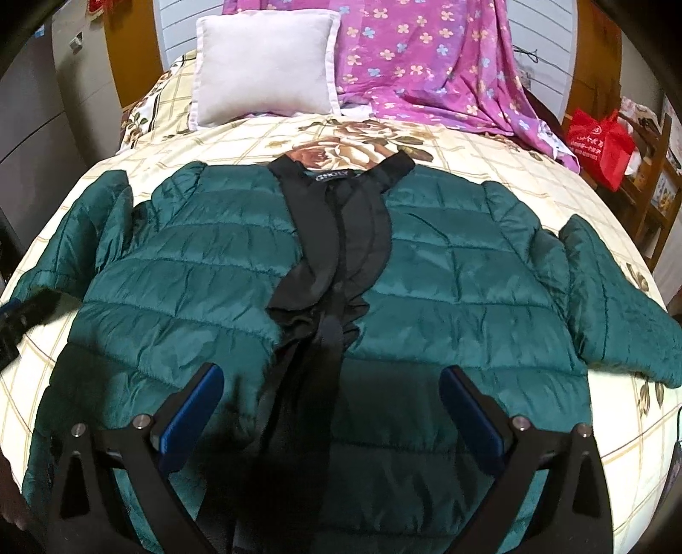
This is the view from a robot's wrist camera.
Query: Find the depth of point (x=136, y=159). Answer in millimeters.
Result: 459 millimeters
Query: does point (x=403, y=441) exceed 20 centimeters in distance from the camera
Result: no
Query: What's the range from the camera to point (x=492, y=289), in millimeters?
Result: 165 millimeters
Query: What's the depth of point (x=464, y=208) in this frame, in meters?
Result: 0.218 meters
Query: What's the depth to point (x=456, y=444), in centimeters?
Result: 10.7 centimeters
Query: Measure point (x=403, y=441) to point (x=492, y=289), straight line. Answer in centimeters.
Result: 12.5 centimeters
